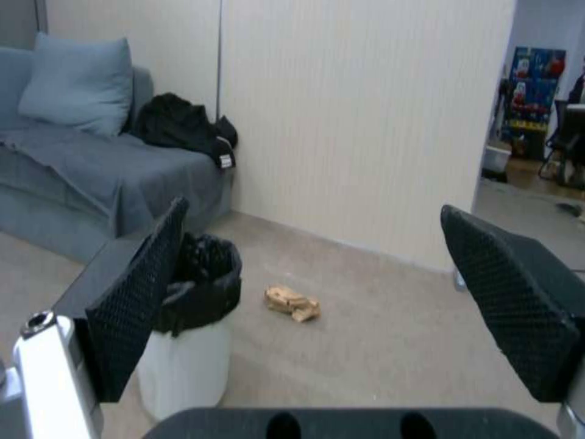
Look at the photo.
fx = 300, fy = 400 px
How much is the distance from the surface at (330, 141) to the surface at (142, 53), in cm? They're about 114.1cm apart.
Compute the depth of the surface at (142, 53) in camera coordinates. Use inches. Approximately 66.6in.
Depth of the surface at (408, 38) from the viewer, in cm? I'd say 130.1cm.
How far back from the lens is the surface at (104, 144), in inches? The depth is 50.3in.
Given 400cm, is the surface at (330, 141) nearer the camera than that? yes
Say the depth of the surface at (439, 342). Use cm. Estimated at 98.5cm.
